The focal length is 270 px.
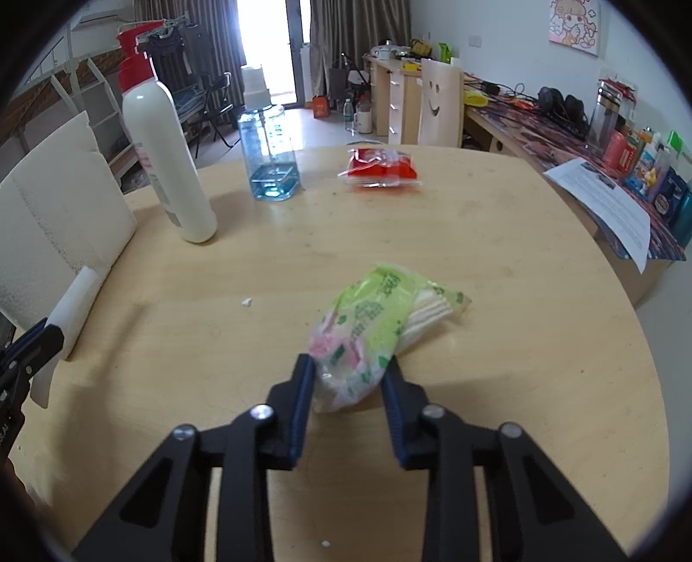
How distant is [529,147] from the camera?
1.078ft

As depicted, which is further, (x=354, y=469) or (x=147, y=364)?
(x=147, y=364)

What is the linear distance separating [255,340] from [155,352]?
0.251 ft

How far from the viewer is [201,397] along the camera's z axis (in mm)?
125

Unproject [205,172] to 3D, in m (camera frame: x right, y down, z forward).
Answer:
(-0.183, -0.158, 0.281)

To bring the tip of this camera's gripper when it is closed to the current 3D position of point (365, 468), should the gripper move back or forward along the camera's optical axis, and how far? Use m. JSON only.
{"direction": "back", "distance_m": 0.024}

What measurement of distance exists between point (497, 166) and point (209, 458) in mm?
374

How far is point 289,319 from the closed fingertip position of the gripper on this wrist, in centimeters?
4.8

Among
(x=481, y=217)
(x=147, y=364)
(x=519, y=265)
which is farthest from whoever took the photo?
(x=481, y=217)

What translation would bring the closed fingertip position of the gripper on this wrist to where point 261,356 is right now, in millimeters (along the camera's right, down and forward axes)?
(-49, -2, 11)

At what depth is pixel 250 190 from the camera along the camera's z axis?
240mm

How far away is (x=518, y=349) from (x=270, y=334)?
15.0 centimetres

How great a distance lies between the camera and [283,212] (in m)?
0.214

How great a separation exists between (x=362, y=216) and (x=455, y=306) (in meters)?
0.113

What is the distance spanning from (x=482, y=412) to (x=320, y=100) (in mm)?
3034

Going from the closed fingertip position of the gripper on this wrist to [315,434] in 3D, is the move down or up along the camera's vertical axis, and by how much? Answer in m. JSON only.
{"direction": "down", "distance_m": 0.031}

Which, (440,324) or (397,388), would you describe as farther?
(440,324)

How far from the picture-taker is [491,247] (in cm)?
18.3

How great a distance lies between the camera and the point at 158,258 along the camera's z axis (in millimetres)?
193

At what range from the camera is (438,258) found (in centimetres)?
17.8

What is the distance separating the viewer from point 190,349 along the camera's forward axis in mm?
143

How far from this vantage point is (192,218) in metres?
0.174

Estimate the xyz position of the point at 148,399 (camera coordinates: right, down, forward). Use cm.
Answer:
(-12.5, 6.6, 12.2)

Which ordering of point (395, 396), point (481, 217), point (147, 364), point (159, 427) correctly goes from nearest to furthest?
point (395, 396) < point (159, 427) < point (147, 364) < point (481, 217)

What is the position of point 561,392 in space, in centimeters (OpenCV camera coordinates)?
(13.2, 6.1, 11.5)

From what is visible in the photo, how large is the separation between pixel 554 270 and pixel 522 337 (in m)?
0.082
